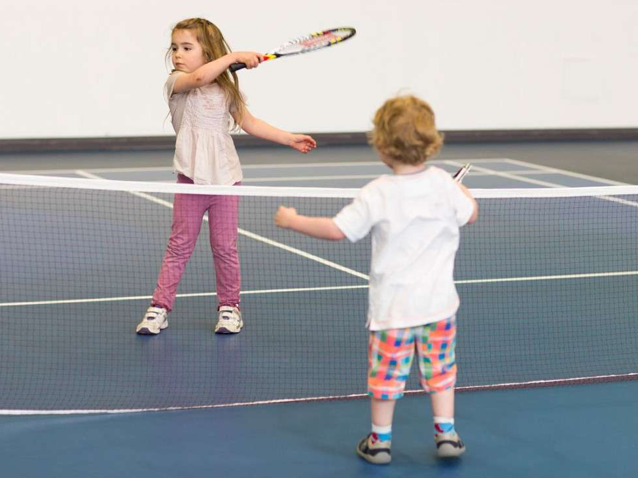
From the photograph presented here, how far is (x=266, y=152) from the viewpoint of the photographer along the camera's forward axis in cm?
2735

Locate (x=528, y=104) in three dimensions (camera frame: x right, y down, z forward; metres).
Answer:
(3.03, -1.94, 30.55)

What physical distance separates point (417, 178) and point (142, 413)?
5.98 feet

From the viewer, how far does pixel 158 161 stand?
82.3 ft

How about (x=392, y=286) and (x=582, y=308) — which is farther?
(x=582, y=308)

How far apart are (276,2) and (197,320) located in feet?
58.8

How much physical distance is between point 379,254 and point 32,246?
8.27 meters

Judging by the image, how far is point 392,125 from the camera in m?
6.35

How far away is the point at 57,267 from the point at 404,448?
6.17m

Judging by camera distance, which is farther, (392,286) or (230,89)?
(230,89)

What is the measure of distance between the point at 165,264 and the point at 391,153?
3814 millimetres

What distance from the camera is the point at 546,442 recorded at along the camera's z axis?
7.25 m

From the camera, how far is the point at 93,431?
292 inches

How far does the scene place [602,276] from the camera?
12555mm

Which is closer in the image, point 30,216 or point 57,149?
point 30,216

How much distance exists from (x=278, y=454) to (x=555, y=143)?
927 inches

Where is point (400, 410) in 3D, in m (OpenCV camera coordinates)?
(0.30, 0.65, 7.92)

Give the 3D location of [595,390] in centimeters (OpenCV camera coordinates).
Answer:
(111, 61, 845)

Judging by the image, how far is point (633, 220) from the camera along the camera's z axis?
55.6 ft

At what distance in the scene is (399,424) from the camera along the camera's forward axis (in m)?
7.62

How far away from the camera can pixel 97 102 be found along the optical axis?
27.1 metres

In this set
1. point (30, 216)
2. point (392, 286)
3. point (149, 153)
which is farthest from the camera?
point (149, 153)

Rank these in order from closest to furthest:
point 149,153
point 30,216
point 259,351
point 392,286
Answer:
point 392,286 → point 259,351 → point 30,216 → point 149,153
